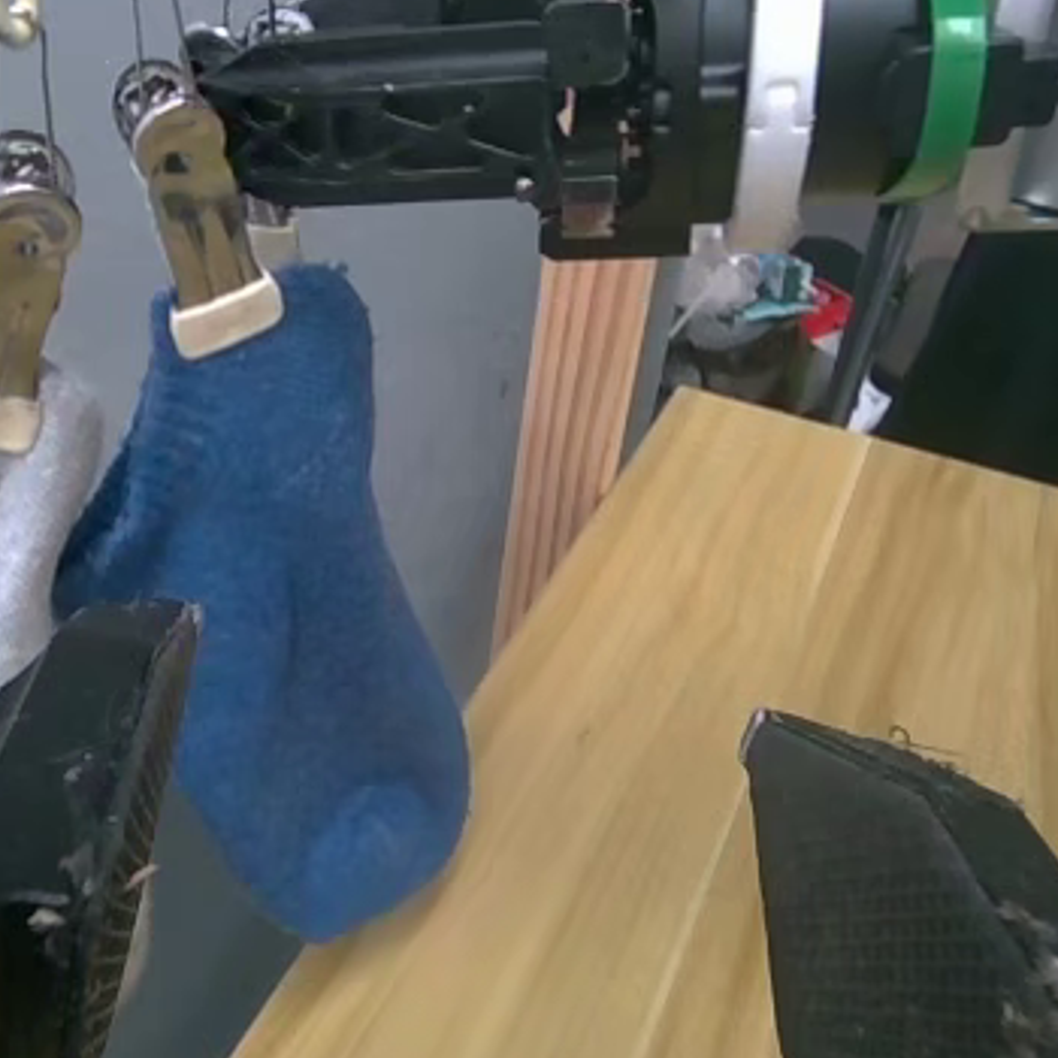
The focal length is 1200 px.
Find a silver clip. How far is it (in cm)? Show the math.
Pixel: (225, 291)
Edges: (143, 64), (236, 342)
Apparent size = sqrt((236 - 143)^2 + (342 - 64)^2) = 293 px
Real size: about 4.8 cm
Distance = focal length * real size / apparent size = 1200 * 4.8 / 293 = 19.7 cm
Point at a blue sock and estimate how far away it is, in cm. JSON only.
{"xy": [324, 760], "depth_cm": 29.3}
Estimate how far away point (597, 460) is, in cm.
54.7
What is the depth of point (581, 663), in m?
0.45
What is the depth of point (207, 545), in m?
0.24
